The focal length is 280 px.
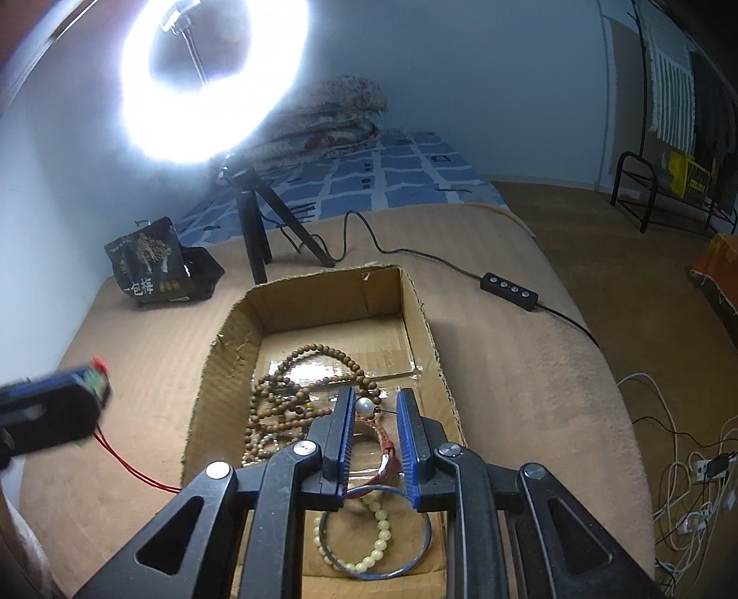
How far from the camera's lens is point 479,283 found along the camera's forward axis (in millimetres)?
318

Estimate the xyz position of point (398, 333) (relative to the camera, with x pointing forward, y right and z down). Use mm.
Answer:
(271, 26, 13)

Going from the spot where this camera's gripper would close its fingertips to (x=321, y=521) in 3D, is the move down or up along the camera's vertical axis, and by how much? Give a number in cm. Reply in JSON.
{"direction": "down", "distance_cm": 10.0}

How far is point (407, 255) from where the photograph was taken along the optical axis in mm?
377

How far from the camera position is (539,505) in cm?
5.1

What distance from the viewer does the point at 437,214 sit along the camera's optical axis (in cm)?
45.3

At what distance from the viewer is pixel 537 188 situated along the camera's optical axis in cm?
131.6

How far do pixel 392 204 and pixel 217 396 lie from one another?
1.533 feet

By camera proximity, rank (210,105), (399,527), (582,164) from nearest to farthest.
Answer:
1. (399,527)
2. (210,105)
3. (582,164)

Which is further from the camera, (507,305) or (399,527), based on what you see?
(507,305)

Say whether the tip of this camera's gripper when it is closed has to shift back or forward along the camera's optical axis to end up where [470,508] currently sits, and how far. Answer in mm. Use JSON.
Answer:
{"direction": "back", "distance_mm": 76}

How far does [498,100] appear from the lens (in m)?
1.045

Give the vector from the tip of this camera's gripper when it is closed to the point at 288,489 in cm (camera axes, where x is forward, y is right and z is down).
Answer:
(-6.8, -2.2, 0.7)

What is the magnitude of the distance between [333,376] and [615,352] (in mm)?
761

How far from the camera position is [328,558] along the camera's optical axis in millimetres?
133

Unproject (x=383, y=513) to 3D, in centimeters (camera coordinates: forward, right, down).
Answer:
(15.5, 0.8, 12.7)

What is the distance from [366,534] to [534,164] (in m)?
1.829

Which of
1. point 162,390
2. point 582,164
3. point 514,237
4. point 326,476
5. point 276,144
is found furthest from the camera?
point 582,164

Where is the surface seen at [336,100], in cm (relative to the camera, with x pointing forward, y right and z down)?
(74.1, -11.9, -74.3)

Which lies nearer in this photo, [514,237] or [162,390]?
[162,390]

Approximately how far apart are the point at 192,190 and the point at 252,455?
3.594 ft

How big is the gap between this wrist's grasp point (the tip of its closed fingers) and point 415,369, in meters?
0.117

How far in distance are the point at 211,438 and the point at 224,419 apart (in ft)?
0.079

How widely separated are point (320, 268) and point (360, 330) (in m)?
0.146

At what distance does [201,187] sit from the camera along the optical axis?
92.1 cm

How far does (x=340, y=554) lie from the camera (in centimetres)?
14.0
